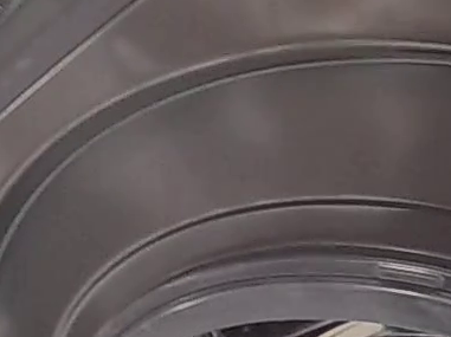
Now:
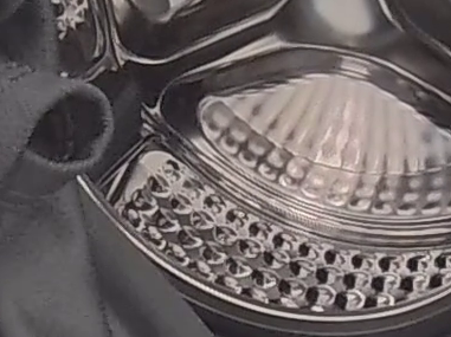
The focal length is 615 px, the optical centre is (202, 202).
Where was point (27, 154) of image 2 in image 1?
moved
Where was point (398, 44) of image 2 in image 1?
out of view
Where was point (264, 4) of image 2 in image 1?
hidden
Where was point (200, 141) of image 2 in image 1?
out of view
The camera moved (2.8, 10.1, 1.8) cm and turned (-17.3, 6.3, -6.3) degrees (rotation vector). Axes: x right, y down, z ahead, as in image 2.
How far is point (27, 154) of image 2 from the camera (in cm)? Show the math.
Match in image 1: it moved, so can't triangulate
Depth by eye ≈ 9.7 cm
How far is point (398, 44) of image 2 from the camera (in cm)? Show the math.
Match in image 1: out of view, so can't triangulate
Depth by eye ≈ 48.4 cm
